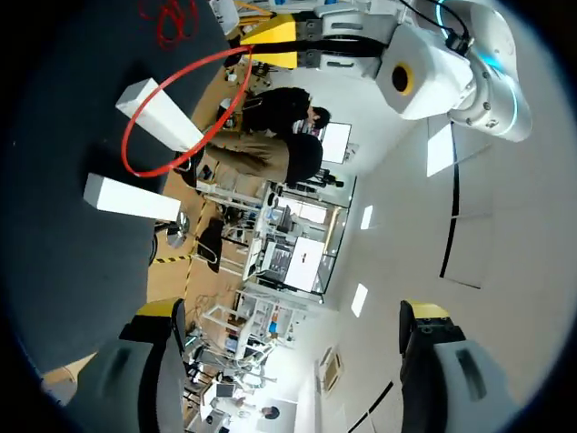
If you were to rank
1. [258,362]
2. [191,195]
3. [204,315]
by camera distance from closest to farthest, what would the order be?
1. [191,195]
2. [258,362]
3. [204,315]

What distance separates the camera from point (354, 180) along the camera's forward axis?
5923 mm

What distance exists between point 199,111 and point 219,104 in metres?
0.341

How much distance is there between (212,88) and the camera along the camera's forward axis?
1.517 m

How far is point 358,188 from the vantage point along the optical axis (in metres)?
5.840

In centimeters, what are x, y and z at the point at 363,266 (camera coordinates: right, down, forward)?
(165.0, 108.3, 387.3)

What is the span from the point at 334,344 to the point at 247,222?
11.244 ft

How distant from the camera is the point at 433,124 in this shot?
1.934m

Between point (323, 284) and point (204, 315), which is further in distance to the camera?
point (323, 284)

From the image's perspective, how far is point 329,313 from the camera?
14.613ft

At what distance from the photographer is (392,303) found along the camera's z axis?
2147 millimetres

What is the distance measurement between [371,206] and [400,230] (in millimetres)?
2115

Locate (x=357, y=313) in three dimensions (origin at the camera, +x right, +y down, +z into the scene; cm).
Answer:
(134.5, 189.2, 323.3)

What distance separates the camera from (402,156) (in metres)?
3.100

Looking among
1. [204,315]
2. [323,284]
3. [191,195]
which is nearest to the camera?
[191,195]

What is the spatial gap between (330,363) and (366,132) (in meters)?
5.052

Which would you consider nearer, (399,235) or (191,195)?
(191,195)

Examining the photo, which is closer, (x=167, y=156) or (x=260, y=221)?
(x=167, y=156)

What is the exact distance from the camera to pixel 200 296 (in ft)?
8.117

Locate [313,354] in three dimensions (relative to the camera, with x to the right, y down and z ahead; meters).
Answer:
(0.679, 3.787, 4.251)

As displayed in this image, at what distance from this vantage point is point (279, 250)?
238.2cm

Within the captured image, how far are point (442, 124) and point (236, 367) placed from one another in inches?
172.64

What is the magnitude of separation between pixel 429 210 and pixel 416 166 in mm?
930
